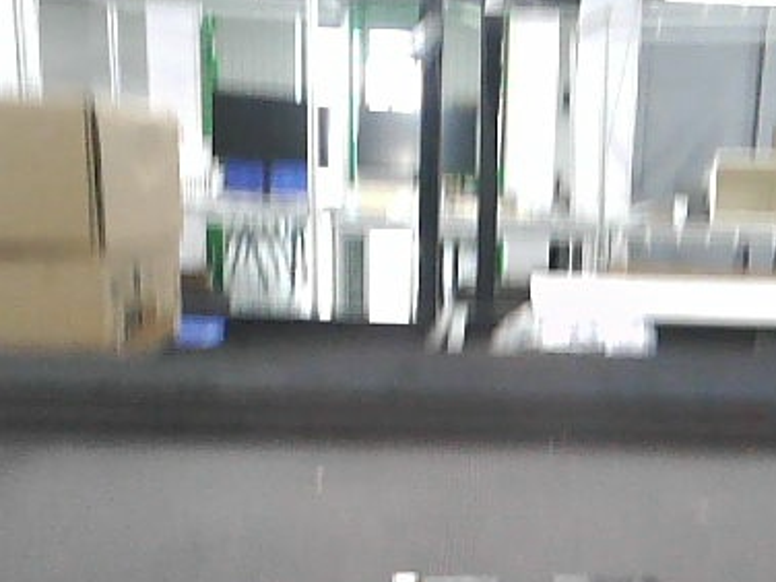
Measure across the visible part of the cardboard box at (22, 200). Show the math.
Real size: about 13.2 cm
Edges: (20, 254), (26, 103)
Apparent size = sqrt((26 - 20)^2 + (254 - 103)^2) = 151 px
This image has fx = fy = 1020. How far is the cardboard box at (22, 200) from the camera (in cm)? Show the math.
Depth = focal length * real size / apparent size = 1020 * 13.2 / 151 = 89.2 cm
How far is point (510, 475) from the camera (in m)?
0.84
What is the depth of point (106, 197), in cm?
93.5
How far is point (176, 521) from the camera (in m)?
0.72
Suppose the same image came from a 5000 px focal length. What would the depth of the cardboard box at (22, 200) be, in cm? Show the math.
Depth = focal length * real size / apparent size = 5000 * 13.2 / 151 = 437.1 cm
